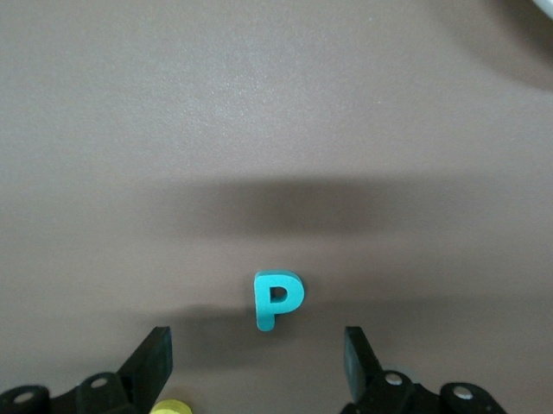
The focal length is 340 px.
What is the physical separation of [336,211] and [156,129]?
9.9cm

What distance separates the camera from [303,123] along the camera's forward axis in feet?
0.539

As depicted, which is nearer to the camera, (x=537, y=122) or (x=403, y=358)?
(x=537, y=122)

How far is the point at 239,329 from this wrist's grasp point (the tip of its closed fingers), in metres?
0.023

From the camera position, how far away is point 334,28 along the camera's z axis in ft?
0.513

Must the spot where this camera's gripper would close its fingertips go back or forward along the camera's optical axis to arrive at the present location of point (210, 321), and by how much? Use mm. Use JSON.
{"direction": "forward", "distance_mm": 19}

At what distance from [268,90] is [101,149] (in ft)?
0.290

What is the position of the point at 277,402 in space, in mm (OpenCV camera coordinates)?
(-1, 111, 192)

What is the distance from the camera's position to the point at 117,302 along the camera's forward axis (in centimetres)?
18.1

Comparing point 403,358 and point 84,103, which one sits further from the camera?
point 403,358

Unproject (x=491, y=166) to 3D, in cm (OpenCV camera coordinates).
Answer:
(10.7, -2.3, 16.8)

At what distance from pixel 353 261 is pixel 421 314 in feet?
0.160

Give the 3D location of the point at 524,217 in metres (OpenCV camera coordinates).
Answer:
(0.127, 0.004, 0.172)

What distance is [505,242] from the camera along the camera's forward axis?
6.88 inches

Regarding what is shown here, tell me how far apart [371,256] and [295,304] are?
0.047m

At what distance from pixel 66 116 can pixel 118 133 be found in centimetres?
2.7

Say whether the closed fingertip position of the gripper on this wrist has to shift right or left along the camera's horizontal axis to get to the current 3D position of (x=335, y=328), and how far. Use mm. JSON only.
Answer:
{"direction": "right", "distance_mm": 41}

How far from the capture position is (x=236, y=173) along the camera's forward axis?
169 millimetres

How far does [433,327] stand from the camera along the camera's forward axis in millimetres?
183

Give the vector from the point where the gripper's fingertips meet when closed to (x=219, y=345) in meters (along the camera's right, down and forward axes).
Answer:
(-0.023, 0.013, 0.021)

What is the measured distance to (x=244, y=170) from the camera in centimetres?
16.8

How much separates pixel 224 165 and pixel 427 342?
14.7 cm

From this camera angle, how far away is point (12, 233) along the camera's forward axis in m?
0.175

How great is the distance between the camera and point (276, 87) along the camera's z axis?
0.161 metres

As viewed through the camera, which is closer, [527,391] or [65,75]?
[65,75]
